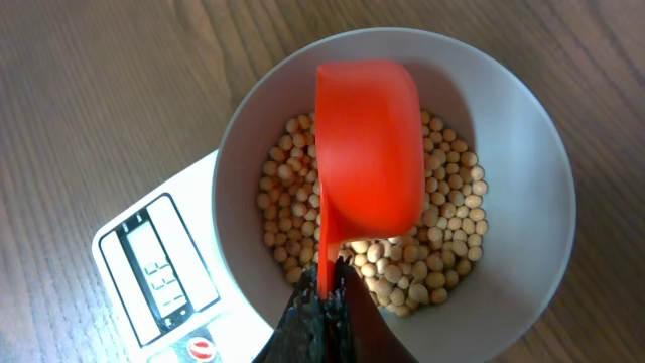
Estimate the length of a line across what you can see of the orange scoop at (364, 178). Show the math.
Physical size ≈ 3.1 cm
Edges: (319, 179), (423, 177)
Size in pixels = √((423 − 319)² + (179 − 177)²) = 104 px
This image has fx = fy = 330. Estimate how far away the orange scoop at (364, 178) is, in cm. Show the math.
Distance from the camera = focal length × physical size / size in pixels = 330 × 3.1 / 104 = 9.8 cm
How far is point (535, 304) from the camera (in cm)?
9.8
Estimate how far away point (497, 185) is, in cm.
13.1
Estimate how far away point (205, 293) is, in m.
0.171
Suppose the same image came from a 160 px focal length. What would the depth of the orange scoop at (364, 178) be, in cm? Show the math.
Distance from the camera = focal length × physical size / size in pixels = 160 × 3.1 / 104 = 4.8 cm
